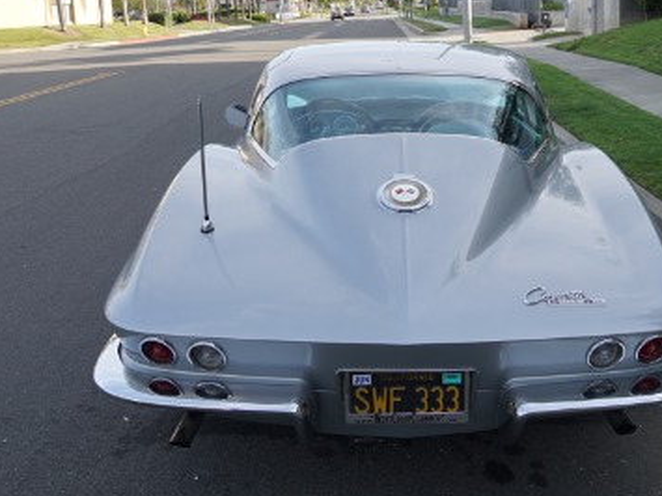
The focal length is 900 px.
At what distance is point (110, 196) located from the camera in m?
7.83

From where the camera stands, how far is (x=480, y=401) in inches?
109

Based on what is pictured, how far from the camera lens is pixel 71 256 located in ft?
20.1

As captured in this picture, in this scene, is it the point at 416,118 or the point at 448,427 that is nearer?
the point at 448,427

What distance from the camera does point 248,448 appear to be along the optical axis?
3576 mm

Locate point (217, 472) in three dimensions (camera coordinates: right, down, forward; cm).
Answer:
(-42, 84, 341)

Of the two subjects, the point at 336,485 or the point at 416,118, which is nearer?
the point at 336,485

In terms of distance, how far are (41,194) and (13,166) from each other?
1540mm

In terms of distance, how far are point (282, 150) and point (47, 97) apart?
13.0 metres

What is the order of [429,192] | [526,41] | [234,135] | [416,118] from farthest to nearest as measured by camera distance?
[526,41] → [234,135] → [416,118] → [429,192]

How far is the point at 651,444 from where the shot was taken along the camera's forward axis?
3463 mm

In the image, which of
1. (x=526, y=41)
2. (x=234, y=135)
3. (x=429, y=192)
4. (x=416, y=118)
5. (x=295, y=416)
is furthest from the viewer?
(x=526, y=41)

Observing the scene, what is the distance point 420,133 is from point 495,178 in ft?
1.50

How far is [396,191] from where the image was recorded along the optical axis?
10.8ft

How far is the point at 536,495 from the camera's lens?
3154 millimetres

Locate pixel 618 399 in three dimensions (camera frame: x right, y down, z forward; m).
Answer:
(0.92, 0.49, 2.83)

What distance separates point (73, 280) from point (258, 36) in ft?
143

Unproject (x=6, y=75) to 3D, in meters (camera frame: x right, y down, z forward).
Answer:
(-7.66, -4.09, 21.91)

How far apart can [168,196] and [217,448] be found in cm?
104

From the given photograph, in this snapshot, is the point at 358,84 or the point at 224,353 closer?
the point at 224,353

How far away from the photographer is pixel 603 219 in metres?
3.33

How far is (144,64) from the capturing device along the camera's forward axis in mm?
24902

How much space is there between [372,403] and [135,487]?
1052mm
